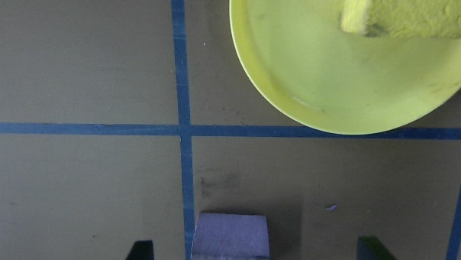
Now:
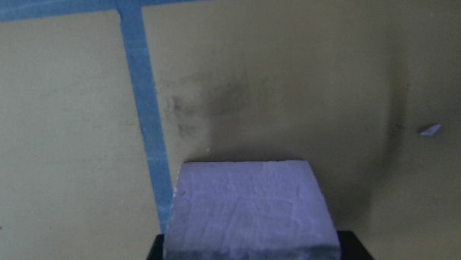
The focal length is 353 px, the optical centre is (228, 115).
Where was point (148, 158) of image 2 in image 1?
[183, 206]
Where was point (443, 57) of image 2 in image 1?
[335, 173]
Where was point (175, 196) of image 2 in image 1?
[195, 230]
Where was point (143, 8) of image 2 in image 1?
[192, 136]
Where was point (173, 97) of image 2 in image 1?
[201, 177]
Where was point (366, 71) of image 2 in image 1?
[298, 175]
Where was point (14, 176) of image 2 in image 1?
[110, 208]
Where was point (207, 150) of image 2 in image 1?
[215, 205]
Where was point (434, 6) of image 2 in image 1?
[330, 150]
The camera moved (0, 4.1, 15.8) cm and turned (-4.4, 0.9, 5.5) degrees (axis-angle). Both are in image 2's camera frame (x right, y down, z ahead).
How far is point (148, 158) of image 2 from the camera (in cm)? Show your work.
In image 1: (183, 206)
Lens distortion: small
Corrected for the turn = (183, 206) rotated by (4.4, -0.9, -5.5) degrees = (186, 182)
Shift in x = 186 − 148 = 38 px
Pixels from centre = 186 − 228 = -42 px
Depth = (focal length × move right − pixels from centre × move ahead) / shift = (353 × 0 − (-42) × 15.8) / 38 = (0 − (-663.6)) / 38 = 663.6 / 38 = 17.5 cm
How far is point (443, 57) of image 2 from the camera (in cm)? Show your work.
In image 1: (335, 173)
Lens distortion: small
Corrected for the turn = (335, 173) rotated by (4.4, -0.9, -5.5) degrees = (332, 135)
Shift in x = 332 − 443 = -111 px
Pixels from centre = 332 − 228 = 104 px
Depth = (focal length × move right − pixels from centre × move ahead) / shift = (353 × 0 − 104 × 15.8) / (-111) = (0 − 1643.2) / (-111) = -1643.2 / (-111) = 14.8 cm
